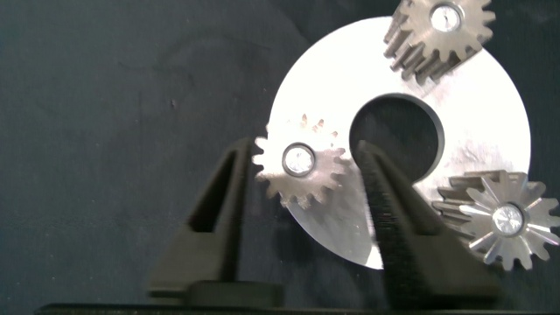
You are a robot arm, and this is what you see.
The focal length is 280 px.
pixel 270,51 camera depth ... 170 mm
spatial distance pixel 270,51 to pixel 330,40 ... 36 mm
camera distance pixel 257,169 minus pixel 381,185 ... 67 mm
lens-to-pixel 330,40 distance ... 158 mm
